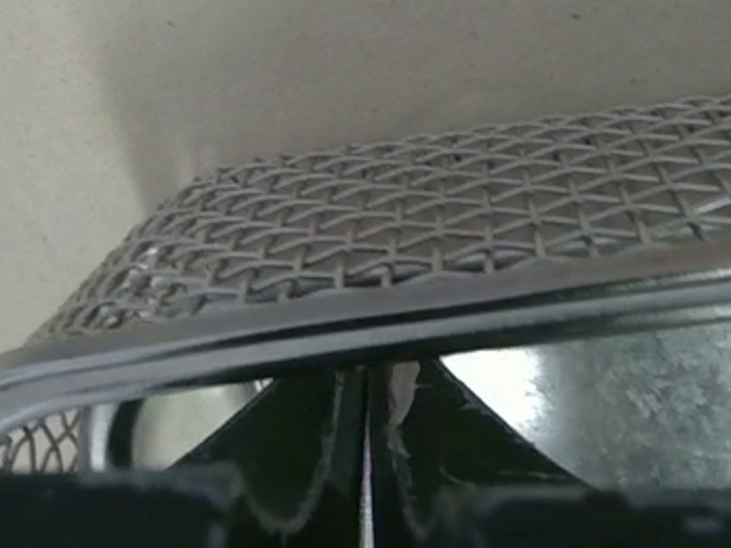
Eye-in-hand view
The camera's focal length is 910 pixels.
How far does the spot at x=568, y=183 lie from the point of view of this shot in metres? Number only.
0.104

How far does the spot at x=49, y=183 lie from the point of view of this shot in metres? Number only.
0.156

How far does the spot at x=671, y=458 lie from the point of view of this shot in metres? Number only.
0.163

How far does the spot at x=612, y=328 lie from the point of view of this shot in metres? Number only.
0.080

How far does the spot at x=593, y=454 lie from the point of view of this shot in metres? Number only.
0.164

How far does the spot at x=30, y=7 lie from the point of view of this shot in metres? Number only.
0.141

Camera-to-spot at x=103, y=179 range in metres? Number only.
0.154

